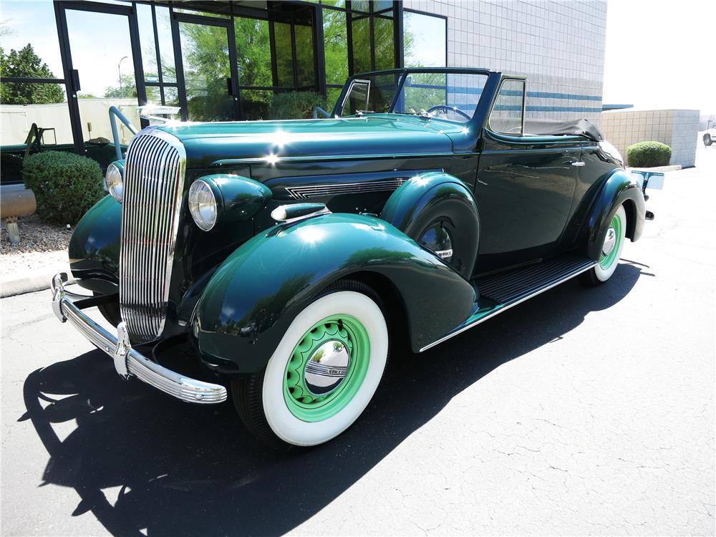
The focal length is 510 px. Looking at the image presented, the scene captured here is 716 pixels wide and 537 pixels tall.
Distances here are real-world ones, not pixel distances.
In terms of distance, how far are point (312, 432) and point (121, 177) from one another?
1887mm

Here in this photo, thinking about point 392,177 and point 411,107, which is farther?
point 411,107

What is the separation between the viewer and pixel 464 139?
3.27 m

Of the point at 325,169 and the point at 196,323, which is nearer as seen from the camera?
the point at 196,323

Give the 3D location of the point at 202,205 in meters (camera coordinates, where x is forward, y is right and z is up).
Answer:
(2.27, -0.69, 0.28)

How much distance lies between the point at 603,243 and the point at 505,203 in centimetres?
118

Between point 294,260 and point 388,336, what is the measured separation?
2.38 ft

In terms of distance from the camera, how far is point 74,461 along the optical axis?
7.56 feet

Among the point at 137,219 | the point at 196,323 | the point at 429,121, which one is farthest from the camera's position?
the point at 429,121

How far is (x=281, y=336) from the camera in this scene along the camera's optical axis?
2.01 metres

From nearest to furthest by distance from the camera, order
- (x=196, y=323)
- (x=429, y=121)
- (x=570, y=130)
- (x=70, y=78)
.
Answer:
(x=196, y=323) → (x=429, y=121) → (x=570, y=130) → (x=70, y=78)

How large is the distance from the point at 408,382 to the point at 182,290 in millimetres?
1328

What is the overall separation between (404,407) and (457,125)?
1.89 m

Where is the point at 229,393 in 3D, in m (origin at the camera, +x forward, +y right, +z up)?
(2.74, -0.68, -0.67)

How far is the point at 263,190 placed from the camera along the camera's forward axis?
245cm

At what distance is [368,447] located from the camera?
2.36 meters

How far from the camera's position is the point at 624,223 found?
470 cm

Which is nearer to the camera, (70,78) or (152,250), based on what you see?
(152,250)

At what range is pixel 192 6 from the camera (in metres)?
9.83

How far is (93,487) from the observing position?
6.98 ft

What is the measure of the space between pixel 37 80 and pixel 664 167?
53.4ft

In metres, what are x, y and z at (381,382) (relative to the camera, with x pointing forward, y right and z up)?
(2.90, 0.13, -0.64)

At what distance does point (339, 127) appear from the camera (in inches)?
122
